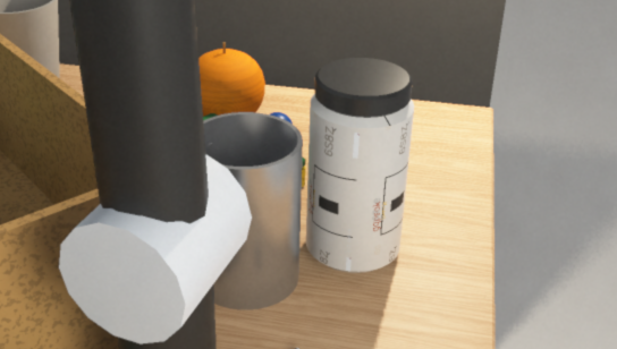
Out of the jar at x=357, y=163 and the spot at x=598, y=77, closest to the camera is the jar at x=357, y=163.
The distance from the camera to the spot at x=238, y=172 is 19.0 in.
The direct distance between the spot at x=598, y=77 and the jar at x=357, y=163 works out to 78.6 in.
